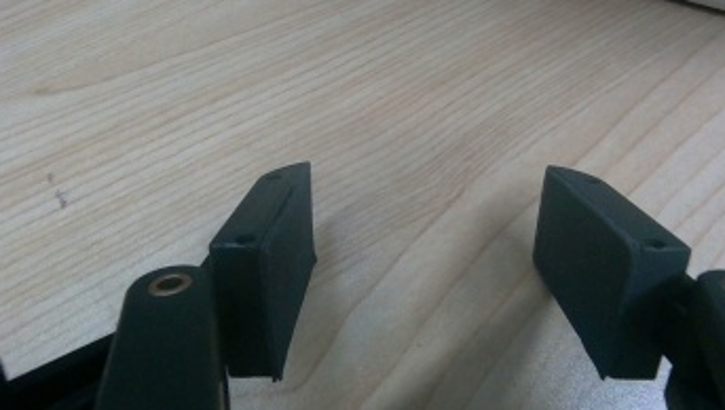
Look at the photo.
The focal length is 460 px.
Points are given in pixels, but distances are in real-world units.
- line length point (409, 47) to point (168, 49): 2.9 inches.
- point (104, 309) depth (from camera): 4.2 inches.
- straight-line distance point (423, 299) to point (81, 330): 3.0 inches.
